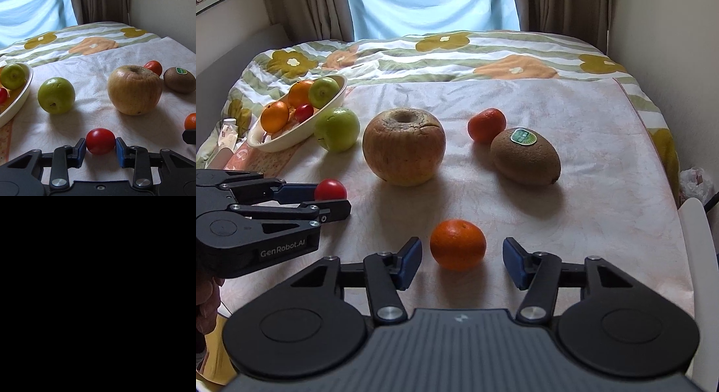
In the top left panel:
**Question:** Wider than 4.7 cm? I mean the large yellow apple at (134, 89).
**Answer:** yep

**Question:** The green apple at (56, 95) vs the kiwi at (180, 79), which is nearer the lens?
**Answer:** the green apple

